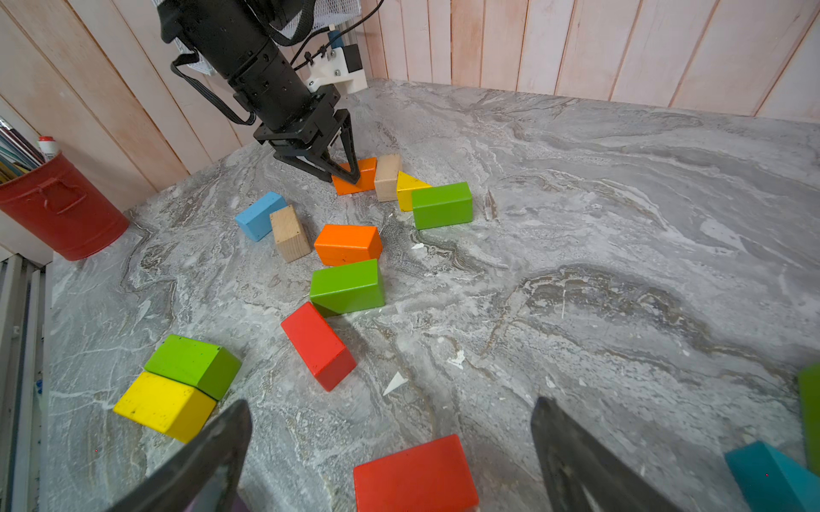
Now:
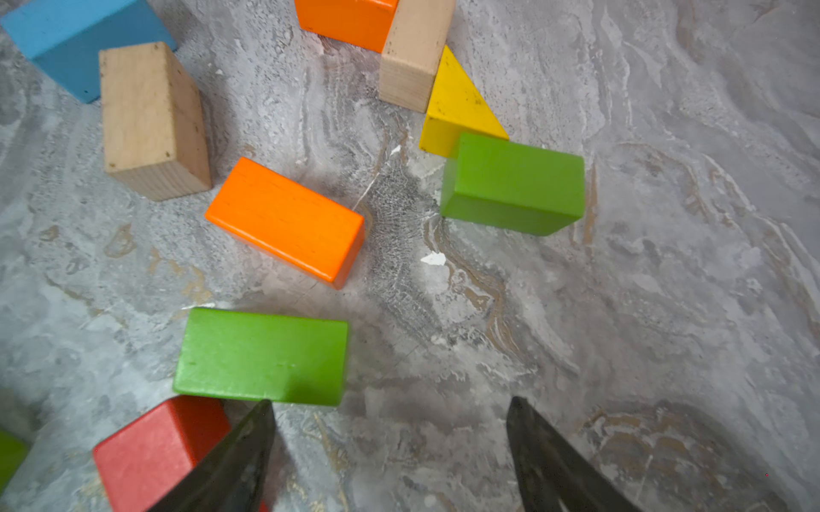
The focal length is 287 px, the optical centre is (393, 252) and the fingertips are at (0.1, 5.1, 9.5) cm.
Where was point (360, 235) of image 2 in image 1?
[378, 238]
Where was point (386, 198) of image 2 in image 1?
[389, 232]
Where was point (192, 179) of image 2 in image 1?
[305, 245]
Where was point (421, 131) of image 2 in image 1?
[399, 204]
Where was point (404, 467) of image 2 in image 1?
[423, 329]
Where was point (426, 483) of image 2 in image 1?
[436, 333]
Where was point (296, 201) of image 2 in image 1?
[348, 229]
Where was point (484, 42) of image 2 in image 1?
[422, 169]
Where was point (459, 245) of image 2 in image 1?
[429, 237]
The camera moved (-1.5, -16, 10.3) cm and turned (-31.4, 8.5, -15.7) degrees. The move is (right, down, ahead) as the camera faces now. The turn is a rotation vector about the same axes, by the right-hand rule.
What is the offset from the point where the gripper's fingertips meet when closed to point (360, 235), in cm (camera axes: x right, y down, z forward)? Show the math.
Same point in image 1: (378, 238)
Lens distortion: small
With the camera's turn undone = (378, 238) rotated by (31.4, -8.5, 15.7) degrees = (357, 45)
Shift in y = 45 - 235 = -190 px
Pixels from centre = 45 - 252 = -207 px
Depth = (focal length * move down - pixels from centre * move ahead) / shift = (287 * (-16) - (-207) * 10.3) / (-190) = (-4592 - (-2132.1)) / (-190) = -2459.9 / (-190) = 12.9 cm
Right of the camera = (x - centre x) * depth / focal length = (360 - 393) * 12.9 / 287 = -1.5 cm
Down from the camera = (y - centre y) * depth / focal length = (235 - 252) * 12.9 / 287 = -0.8 cm
Offset = (right, down, depth) - fingertips = (-1.5, -0.8, 12.9) - (0.1, 5.1, 9.5) = (-1.6, -5.9, 3.4) cm
Would closing now pinch that exact spot? no
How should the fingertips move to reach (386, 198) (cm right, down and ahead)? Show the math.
Same point in image 1: (389, 232)
Lens distortion: small
With the camera's turn undone = (389, 232) rotated by (31.4, -8.5, 15.7) degrees = (372, 41)
Shift in y = 41 - 198 = -157 px
Pixels from centre = 41 - 252 = -211 px
Depth = (focal length * move down - pixels from centre * move ahead) / shift = (287 * (-16) - (-211) * 10.3) / (-157) = (-4592 - (-2173.3)) / (-157) = -2418.7 / (-157) = 15.4 cm
Right of the camera ≈ -0.4 cm
Down from the camera ≈ -2.7 cm
Offset = (right, down, depth) - fingertips = (-0.4, -2.7, 15.4) - (0.1, 5.1, 9.5) = (-0.5, -7.8, 5.9) cm
Would closing now pinch that exact spot? no
